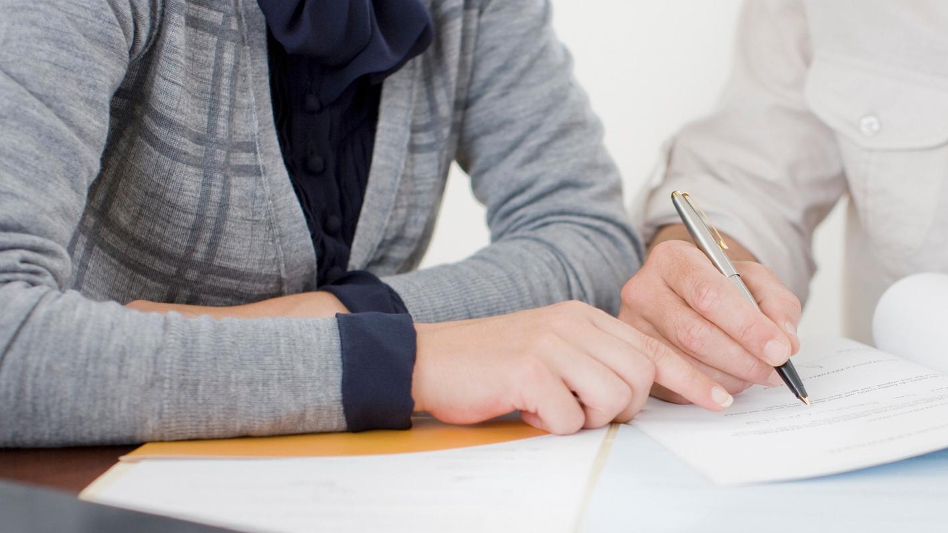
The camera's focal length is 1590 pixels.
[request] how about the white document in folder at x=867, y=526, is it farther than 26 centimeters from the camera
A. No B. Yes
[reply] B. Yes
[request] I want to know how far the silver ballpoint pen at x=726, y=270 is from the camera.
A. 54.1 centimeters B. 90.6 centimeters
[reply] B. 90.6 centimeters
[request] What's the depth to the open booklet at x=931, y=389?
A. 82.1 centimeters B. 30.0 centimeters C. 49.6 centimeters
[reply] A. 82.1 centimeters
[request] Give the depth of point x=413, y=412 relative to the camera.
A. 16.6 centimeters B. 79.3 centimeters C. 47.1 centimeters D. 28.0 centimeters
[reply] B. 79.3 centimeters
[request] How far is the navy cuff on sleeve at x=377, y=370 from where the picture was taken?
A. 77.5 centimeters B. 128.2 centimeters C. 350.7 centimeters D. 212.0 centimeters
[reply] A. 77.5 centimeters
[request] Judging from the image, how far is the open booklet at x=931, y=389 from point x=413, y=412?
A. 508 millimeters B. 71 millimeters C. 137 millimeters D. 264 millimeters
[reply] D. 264 millimeters
